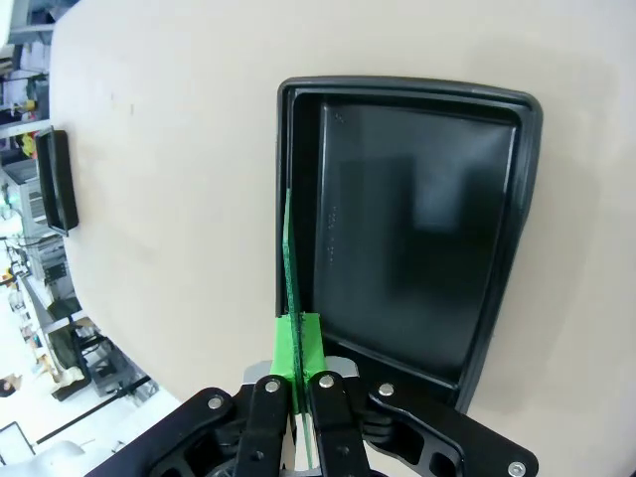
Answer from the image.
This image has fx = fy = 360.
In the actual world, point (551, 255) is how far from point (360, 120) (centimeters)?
Approximately 13.2 centimeters
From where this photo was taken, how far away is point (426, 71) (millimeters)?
Approximately 172 millimeters
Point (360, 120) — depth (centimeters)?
Approximately 20.2 centimeters
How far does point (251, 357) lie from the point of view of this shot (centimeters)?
Approximately 32.8 centimeters
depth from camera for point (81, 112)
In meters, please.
Approximately 0.414 meters
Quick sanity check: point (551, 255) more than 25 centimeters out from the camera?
No
